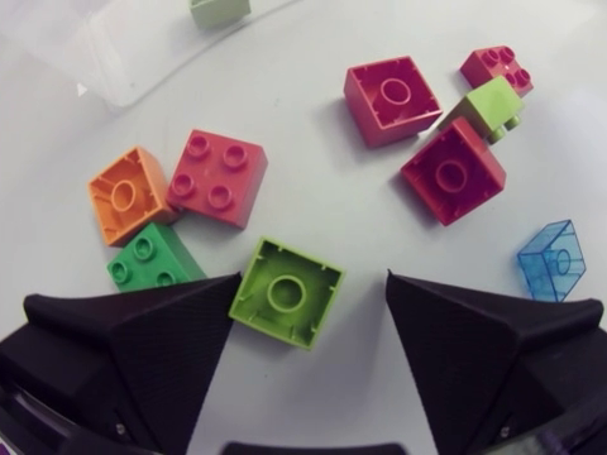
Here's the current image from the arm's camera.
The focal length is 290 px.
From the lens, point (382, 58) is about 12.9 centimetres away.
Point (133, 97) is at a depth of 12.7 centimetres.
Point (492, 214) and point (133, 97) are 20.0 centimetres apart.
